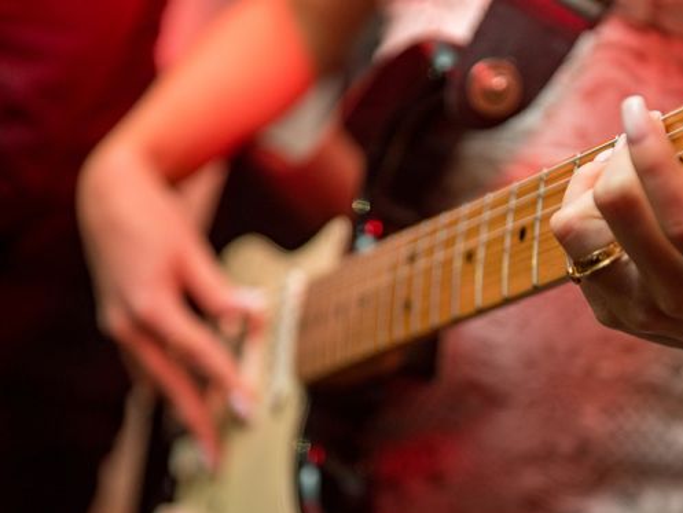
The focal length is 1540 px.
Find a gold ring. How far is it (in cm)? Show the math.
Position in the image: (594, 262)
Endpoints: (568, 275), (621, 246)
Apparent size = √((621 − 568)² + (275 − 246)²) = 60 px
Real size ≈ 2.1 cm
Distance from the camera = focal length × real size ÷ apparent size = 1540 × 2.1 ÷ 60 = 53.9 cm
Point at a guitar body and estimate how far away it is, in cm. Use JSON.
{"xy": [257, 487], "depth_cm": 83.5}
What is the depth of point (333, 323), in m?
0.779
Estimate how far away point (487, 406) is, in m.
0.731
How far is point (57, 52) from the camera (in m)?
0.934
